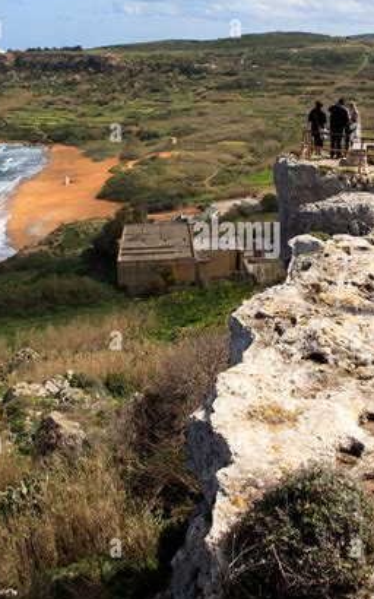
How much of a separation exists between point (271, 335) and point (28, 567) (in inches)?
139

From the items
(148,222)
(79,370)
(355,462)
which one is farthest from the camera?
(148,222)

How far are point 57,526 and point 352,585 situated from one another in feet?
14.8

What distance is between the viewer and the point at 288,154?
67.9 feet

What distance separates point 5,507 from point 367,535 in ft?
20.2

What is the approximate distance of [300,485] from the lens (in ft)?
14.5

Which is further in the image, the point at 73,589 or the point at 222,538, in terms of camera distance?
the point at 73,589

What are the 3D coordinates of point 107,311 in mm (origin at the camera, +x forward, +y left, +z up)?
(23922, 2806, -423)

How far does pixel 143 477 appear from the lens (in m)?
8.94

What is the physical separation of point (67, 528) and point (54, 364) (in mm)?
9829

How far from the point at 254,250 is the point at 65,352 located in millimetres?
10419

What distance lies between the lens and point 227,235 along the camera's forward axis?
28693 mm

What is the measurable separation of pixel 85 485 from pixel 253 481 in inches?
155

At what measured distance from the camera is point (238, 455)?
521 centimetres

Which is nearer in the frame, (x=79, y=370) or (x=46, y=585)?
(x=46, y=585)

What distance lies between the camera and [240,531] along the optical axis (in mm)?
4414

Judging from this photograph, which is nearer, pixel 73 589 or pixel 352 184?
pixel 73 589

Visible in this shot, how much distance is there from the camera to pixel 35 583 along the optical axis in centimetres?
684

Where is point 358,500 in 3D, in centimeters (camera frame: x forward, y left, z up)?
(437, -114, -133)

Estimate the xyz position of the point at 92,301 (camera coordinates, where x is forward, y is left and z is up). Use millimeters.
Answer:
(26024, 3613, -64)

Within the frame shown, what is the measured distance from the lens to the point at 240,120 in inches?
3100

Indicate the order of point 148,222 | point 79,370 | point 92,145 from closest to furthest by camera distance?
1. point 79,370
2. point 148,222
3. point 92,145

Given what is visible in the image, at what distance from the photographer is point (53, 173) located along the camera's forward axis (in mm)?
66694
